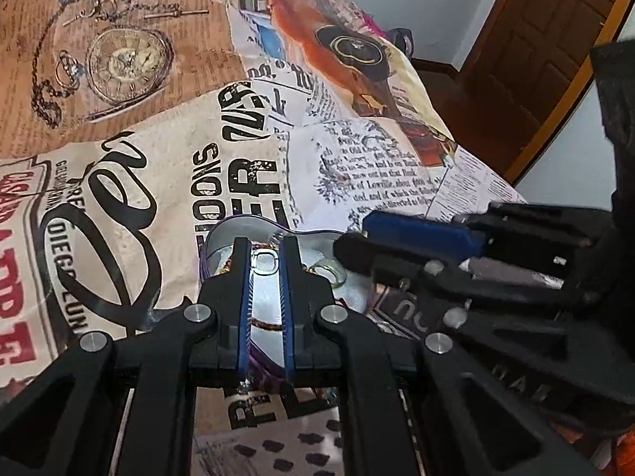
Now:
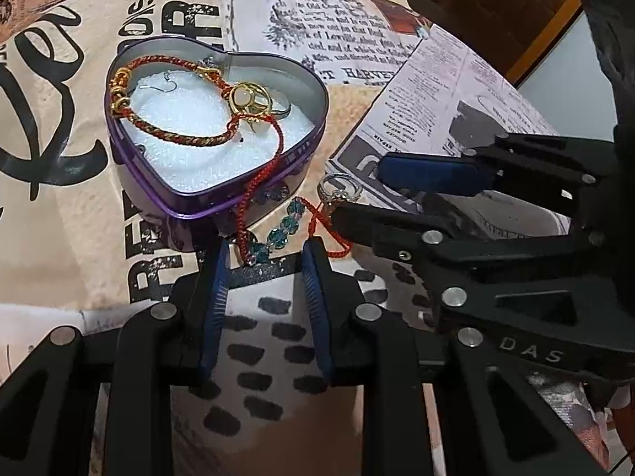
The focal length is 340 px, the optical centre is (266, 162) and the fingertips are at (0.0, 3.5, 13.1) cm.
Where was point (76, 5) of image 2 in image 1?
[139, 142]
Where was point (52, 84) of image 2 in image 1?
[130, 231]
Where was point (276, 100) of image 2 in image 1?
[333, 271]
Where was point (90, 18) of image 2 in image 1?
[155, 160]
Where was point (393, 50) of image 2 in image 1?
[424, 188]
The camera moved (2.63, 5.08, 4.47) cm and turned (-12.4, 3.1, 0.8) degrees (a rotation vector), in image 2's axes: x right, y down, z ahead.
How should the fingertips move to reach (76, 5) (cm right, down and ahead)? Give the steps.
In image 1: (139, 142)
Lens distortion: too large to triangulate
Depth by eye ≈ 21.8 cm
Right of the camera ≈ -15.2 cm
Down from the camera ≈ -12.6 cm
From the fingertips = (right, down, depth) − fingertips = (-15.2, -12.6, 21.8) − (0.0, 3.5, 13.1) = (-15.2, -16.1, 8.7) cm
Is that point where the fingertips would close? no
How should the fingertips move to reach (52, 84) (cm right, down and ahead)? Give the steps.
In image 1: (130, 231)
Lens distortion: too large to triangulate
Depth by eye ≈ 17.8 cm
Right of the camera ≈ -13.5 cm
Down from the camera ≈ -4.9 cm
From the fingertips = (right, down, depth) − fingertips = (-13.5, -4.9, 17.8) − (0.0, 3.5, 13.1) = (-13.5, -8.4, 4.7) cm
Is that point where the fingertips would close? no
